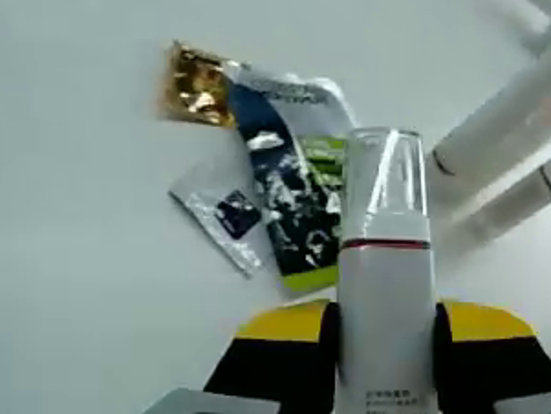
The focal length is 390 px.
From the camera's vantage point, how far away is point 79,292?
0.529 feet

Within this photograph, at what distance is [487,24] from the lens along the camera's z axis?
25.51 inches

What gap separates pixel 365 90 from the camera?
0.325m

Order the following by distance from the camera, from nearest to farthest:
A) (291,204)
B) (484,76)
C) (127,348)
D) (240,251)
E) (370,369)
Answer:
(370,369) < (127,348) < (240,251) < (291,204) < (484,76)

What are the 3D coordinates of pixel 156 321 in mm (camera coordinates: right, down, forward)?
(-58, 54, 172)

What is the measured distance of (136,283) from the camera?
176mm

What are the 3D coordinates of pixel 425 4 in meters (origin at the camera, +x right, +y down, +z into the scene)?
(0.227, -0.317, 0.516)

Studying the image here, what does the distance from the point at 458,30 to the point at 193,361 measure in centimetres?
60.7

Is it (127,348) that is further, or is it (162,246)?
(162,246)

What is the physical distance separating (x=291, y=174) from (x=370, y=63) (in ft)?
0.600

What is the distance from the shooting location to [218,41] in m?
0.273

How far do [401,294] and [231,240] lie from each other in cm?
11.6

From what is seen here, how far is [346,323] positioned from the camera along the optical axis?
0.356 feet

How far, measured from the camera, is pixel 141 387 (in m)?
0.154

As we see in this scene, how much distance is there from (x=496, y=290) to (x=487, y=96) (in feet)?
0.989

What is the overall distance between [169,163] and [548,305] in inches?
13.50

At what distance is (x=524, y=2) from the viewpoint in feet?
3.615

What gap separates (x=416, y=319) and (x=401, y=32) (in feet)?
1.373

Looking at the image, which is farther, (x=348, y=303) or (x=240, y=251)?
(x=240, y=251)

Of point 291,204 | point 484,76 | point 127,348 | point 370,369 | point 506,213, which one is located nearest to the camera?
point 370,369

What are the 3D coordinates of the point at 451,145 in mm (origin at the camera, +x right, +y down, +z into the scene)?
(124, -42, 252)

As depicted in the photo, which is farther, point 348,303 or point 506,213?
point 506,213

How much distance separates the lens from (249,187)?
0.745ft
